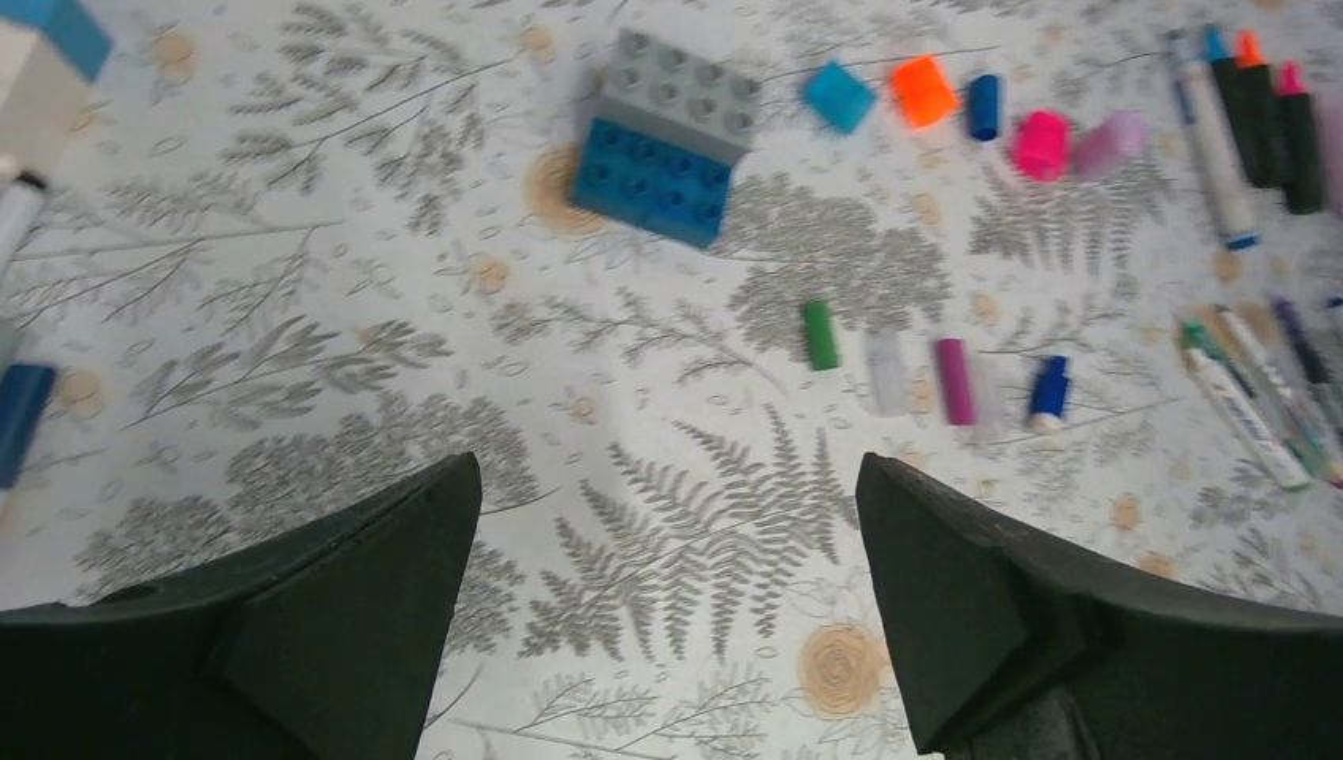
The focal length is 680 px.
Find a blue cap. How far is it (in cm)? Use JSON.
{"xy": [985, 87], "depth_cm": 35.3}
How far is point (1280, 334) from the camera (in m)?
0.406
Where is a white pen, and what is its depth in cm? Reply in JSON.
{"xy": [1201, 102], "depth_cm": 39.9}
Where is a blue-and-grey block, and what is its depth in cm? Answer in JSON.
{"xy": [678, 98], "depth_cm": 26.8}
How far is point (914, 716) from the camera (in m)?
0.116
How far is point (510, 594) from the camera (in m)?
0.262
